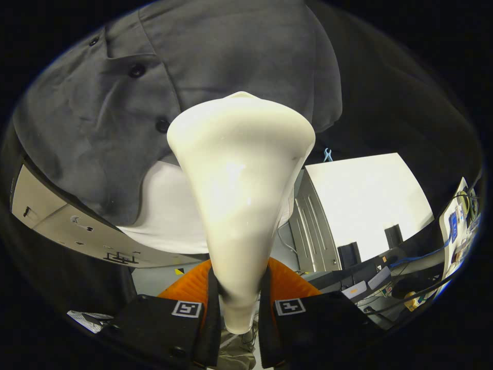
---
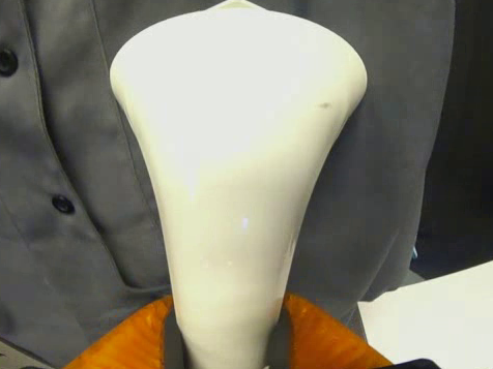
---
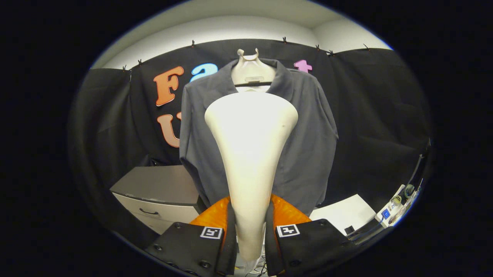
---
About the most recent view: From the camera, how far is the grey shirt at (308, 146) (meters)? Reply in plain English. From where the picture was taken, the grey shirt at (308, 146) is about 0.322 m away.
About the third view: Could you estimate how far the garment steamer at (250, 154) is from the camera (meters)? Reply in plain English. The garment steamer at (250, 154) sits 0.097 m from the camera.
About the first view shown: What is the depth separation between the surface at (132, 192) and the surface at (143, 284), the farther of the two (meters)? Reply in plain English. Taking the surface at (132, 192) as the reference, the surface at (143, 284) is farther away by 0.780 m.
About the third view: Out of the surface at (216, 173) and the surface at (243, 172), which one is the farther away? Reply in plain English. Seen from the camera, of the surface at (216, 173) and the surface at (243, 172) the further one is the surface at (216, 173).
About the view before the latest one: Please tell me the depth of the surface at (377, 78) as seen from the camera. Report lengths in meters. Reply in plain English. The distance between the lens and the surface at (377, 78) is 0.164 m.
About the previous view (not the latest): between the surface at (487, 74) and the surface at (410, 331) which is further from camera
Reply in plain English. From the camera's viewpoint, the farther of the surface at (487, 74) and the surface at (410, 331) is the surface at (487, 74).
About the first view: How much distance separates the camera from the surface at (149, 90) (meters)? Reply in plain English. Relative to the camera, the surface at (149, 90) sits at a depth of 0.114 m.
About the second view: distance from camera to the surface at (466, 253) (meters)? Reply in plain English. By my estimate, the surface at (466, 253) is 1.068 m from the camera.
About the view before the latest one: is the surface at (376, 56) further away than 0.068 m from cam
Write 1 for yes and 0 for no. 1
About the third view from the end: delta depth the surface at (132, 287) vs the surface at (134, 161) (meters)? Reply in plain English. The range offset of the surface at (132, 287) beyond the surface at (134, 161) is 0.796 m.
